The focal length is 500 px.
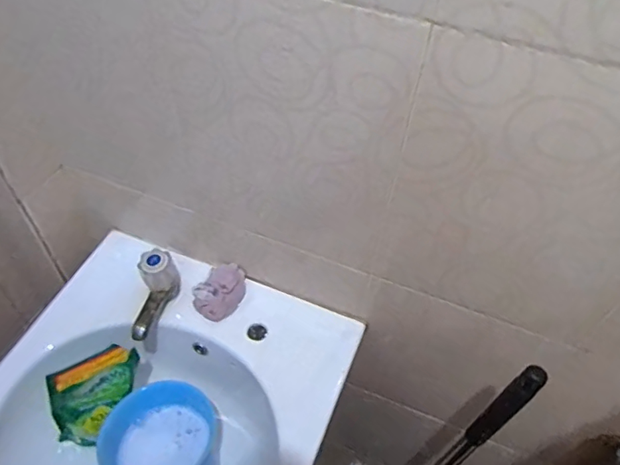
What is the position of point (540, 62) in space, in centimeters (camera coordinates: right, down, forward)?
(16.8, -12.4, 36.6)

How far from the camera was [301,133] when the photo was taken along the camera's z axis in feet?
1.637

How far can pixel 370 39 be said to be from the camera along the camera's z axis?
404 mm

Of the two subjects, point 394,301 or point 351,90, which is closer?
point 351,90

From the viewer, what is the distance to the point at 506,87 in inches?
15.31

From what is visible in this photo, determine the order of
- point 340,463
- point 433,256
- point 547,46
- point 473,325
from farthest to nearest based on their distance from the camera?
point 340,463 > point 473,325 > point 433,256 > point 547,46

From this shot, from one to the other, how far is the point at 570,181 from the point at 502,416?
0.939 ft

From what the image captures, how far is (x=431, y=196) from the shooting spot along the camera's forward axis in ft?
1.617

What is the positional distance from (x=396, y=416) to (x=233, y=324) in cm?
77.4

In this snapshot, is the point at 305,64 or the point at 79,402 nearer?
the point at 305,64

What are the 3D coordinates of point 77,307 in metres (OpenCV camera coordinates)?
(-0.323, 0.104, 0.697)

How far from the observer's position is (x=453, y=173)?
0.463 meters

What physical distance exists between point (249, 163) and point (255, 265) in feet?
0.640

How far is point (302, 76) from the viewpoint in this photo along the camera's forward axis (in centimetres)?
44.8

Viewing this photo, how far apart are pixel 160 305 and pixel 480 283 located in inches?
16.77

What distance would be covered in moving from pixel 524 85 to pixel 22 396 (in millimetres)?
682

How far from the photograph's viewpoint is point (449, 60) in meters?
0.394

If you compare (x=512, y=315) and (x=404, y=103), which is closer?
(x=404, y=103)

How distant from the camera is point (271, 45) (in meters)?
0.438

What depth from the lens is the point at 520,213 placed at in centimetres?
47.1

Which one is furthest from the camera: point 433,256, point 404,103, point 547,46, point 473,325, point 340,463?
point 340,463

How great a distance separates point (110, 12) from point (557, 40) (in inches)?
15.85

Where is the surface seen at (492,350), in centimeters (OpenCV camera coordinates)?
(23.0, 14.8, 63.1)
